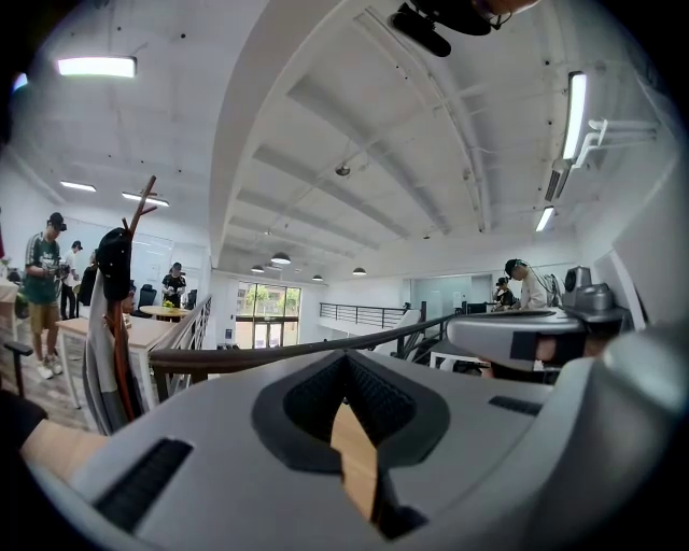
* **lens-to-dark handrail at pixel <249, 354> distance:** 1.7 ft
* **which farther the surface at <298, 310> vs the surface at <399, 209>:** the surface at <298, 310>
* **viewer distance to the surface at <338, 335>:** 21.2 ft
* **z offset the surface at <275, 341> from the surface at <292, 193>:** 8.7 ft
* **the surface at <424, 211> camera distance:** 11.5 ft
